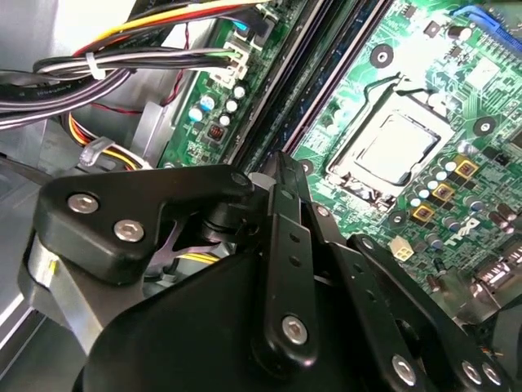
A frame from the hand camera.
Does a 30 millimetres opening suffice to grasp the processor socket across its width? Return a boolean. false
Roughly how far is the processor socket near 397,134 from the motherboard near 410,153 in the actual scene? No need to be exact. ~15 millimetres
